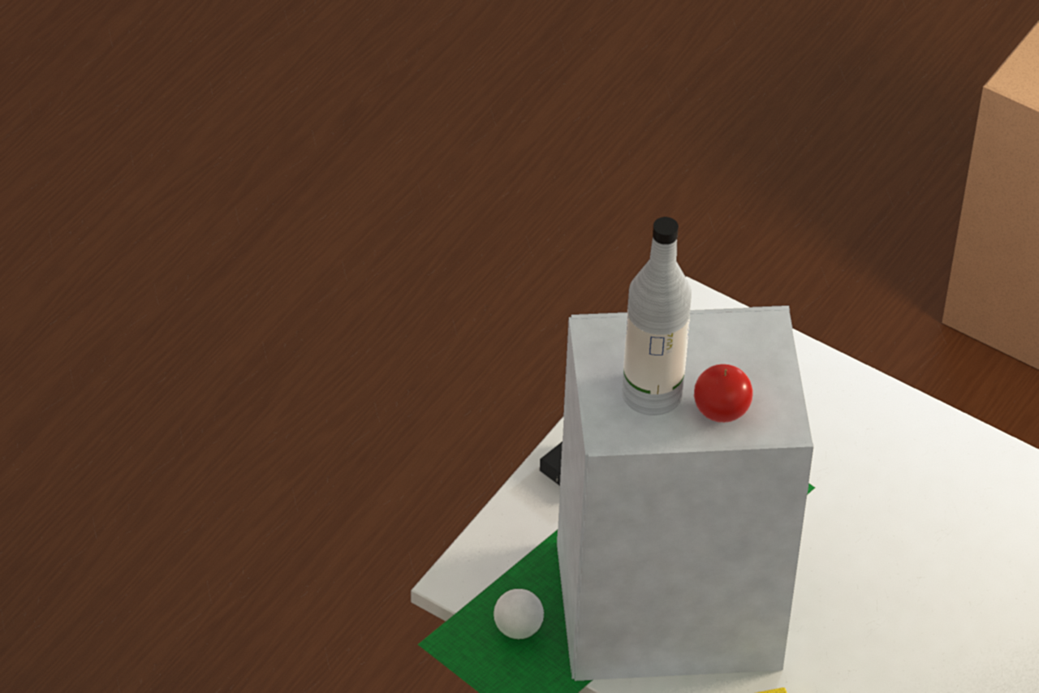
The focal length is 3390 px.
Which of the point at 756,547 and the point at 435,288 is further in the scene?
the point at 435,288

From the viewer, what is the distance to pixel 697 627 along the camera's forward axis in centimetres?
445.4

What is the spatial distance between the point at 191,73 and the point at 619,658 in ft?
7.767

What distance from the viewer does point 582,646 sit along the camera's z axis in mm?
4464

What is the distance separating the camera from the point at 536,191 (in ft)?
20.790

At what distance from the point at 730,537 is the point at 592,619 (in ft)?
0.765

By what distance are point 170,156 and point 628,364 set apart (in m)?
2.362

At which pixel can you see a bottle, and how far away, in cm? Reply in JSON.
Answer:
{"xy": [657, 328], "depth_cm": 410.1}

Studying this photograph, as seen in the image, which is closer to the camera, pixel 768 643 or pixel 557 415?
pixel 768 643

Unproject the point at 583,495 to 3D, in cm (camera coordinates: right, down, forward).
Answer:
(8.0, 18.6, 423.5)

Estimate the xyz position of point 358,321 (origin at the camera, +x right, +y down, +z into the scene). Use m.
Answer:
(-0.290, -0.045, 6.106)

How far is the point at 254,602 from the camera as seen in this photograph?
567.8 centimetres

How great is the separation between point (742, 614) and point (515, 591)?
1.030 feet

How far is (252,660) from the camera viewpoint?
559.8cm

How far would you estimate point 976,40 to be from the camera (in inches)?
261.45

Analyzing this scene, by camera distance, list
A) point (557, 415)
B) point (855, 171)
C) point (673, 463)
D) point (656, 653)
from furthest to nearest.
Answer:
1. point (855, 171)
2. point (557, 415)
3. point (656, 653)
4. point (673, 463)

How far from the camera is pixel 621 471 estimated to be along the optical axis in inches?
165.39

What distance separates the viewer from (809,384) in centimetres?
488.2
